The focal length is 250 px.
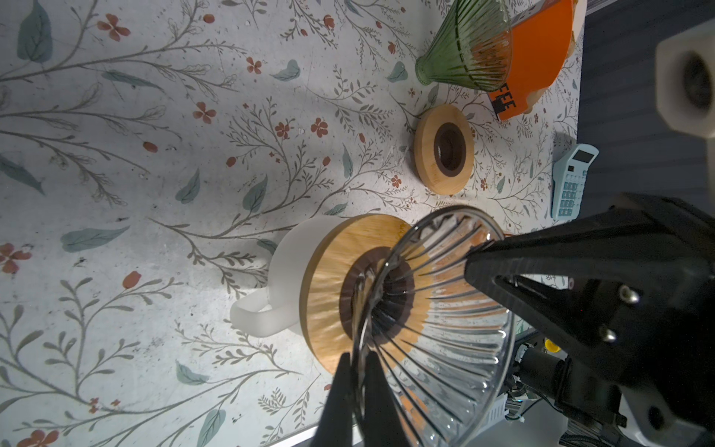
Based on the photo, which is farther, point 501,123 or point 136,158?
point 501,123

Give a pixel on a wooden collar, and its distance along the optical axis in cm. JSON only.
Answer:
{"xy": [329, 279], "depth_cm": 14.0}

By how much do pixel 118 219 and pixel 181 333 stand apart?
86 mm

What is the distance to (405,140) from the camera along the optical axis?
0.30m

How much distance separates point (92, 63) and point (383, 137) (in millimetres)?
228

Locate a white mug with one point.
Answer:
[288,263]

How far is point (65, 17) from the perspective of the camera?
0.482ft

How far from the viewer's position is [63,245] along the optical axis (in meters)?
0.15

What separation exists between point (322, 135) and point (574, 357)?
22.9 centimetres

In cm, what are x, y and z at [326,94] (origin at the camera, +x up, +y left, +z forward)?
(11.5, 3.0, 23.9)

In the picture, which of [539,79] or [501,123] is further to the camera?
[501,123]

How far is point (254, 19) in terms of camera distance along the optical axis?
7.95 inches

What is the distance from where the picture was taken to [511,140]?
1.407 feet

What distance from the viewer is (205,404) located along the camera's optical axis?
0.20 m

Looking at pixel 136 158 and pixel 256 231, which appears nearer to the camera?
pixel 136 158

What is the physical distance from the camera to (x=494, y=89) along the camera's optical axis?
0.25m

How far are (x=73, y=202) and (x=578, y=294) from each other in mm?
297

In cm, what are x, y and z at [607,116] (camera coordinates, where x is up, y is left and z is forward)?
(24.3, -60.3, 60.4)

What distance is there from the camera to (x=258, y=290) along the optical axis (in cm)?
21.2
